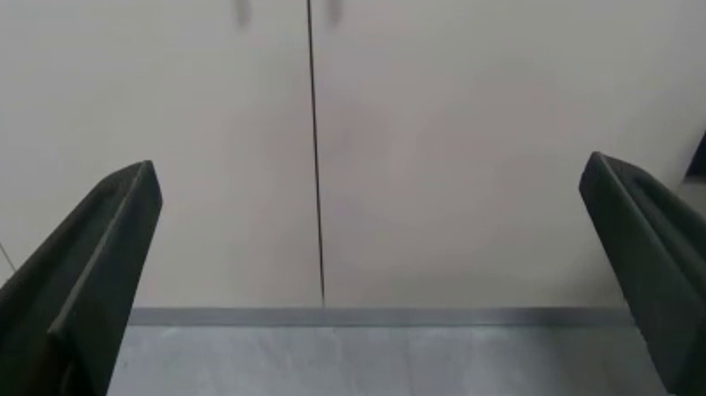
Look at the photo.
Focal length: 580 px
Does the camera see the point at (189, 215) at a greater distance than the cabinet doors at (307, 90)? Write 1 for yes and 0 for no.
1
